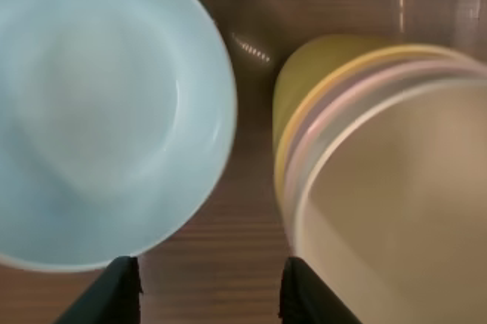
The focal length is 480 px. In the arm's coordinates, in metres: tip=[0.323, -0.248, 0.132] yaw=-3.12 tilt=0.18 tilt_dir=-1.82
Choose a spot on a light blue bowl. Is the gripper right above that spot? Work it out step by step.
Light blue bowl: pixel (59, 89)
Spot straight below the gripper: (198, 100)
Offset right in the picture ≈ -0.063 m
Offset up in the picture ≈ 0.006 m
Picture right, in the arm's axes = (cos(yaw), sin(yaw)) = (cos(-3.12), sin(-3.12)) = (-1.000, -0.022)
Picture up, in the arm's axes = (-sin(yaw), cos(yaw)) = (0.022, -1.000)
Move = offset right × picture right + offset up × picture up = -0.063 × (-1.000, -0.022) + 0.006 × (0.022, -1.000) = (0.063, -0.005) m
New position = tip + move = (0.323, -0.248) + (0.063, -0.005) = (0.386, -0.253) m
Length of the move = √(0.063² + (-0.005)²) = 0.063 m
Lined up (within 0.02 m)? 0.063 ≥ 0.02, so no
